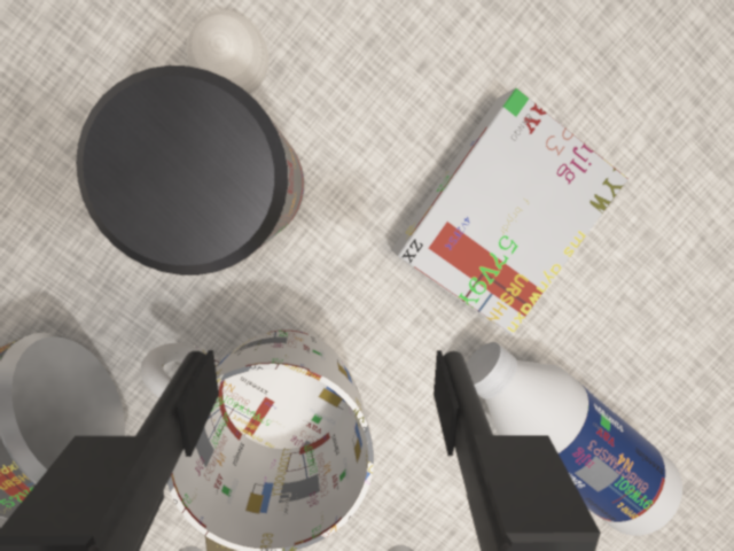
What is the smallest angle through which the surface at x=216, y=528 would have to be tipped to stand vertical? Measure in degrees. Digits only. 2
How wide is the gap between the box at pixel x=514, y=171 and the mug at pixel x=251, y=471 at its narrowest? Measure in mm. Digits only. 64
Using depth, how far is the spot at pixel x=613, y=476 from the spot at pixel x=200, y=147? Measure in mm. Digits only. 263
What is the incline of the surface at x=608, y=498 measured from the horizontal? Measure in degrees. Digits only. 26
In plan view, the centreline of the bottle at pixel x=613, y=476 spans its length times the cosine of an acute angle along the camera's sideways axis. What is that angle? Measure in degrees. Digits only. 40
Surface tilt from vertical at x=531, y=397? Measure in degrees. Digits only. 58
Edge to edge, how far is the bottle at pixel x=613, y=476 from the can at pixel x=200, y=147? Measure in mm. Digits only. 134
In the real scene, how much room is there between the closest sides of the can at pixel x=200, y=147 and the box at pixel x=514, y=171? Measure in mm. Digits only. 59
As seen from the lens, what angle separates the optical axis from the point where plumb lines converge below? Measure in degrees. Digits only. 11
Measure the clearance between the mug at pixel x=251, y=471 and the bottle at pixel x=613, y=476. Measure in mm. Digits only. 60
